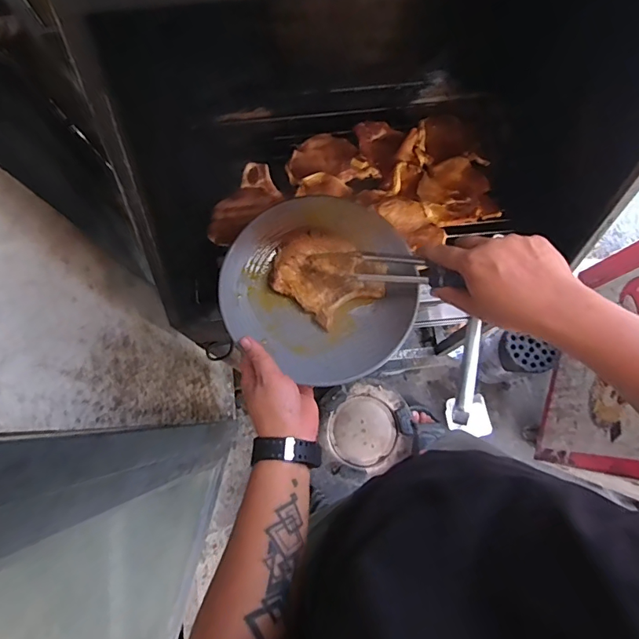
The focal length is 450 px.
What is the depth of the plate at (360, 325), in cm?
57.3
